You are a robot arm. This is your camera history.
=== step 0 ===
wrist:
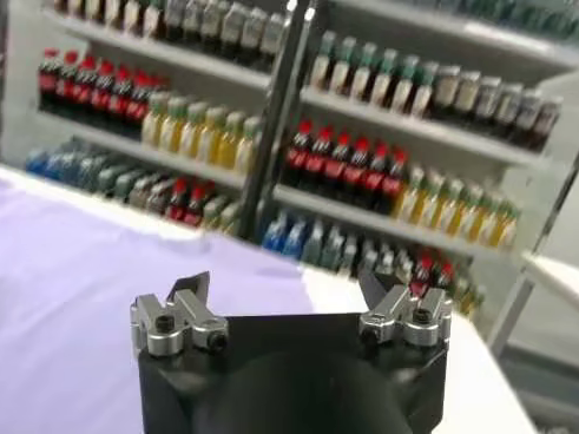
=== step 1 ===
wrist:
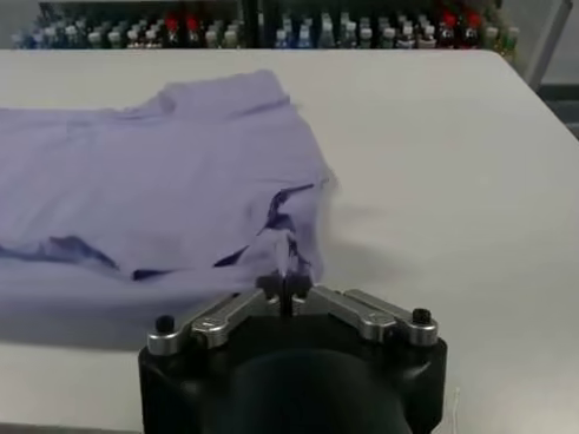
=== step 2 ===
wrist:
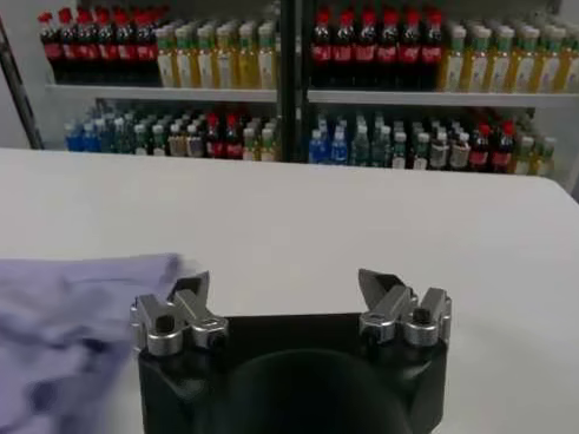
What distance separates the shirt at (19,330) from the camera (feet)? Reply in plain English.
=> From the lens, the shirt at (19,330) is about 1.1 ft away.
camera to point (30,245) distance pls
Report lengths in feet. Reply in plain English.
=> Point (30,245) appears at a camera distance of 1.5 ft.
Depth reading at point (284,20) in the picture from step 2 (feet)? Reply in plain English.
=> The camera is separated from point (284,20) in the picture from step 2 by 3.8 ft.
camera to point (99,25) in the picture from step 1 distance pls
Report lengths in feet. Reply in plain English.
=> Point (99,25) in the picture from step 1 has a depth from the camera of 5.0 ft.
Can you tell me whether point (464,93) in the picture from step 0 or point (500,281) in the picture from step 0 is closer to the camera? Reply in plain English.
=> Of point (464,93) in the picture from step 0 and point (500,281) in the picture from step 0, the shallower in depth is point (464,93) in the picture from step 0.
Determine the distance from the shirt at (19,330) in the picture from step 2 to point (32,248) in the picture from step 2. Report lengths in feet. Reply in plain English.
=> The distance separating the shirt at (19,330) in the picture from step 2 and point (32,248) in the picture from step 2 is roughly 0.4 ft.
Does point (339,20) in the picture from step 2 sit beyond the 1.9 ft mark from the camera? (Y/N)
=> Y
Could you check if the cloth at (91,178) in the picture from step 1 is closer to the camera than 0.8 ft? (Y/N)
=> N
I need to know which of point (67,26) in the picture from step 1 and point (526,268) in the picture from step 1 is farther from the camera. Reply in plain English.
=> Depth comparison of point (67,26) in the picture from step 1 and point (526,268) in the picture from step 1: the farther is point (67,26) in the picture from step 1.
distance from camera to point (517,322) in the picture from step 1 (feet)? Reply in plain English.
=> Along the camera's viewing axis, point (517,322) in the picture from step 1 is 0.9 ft out.
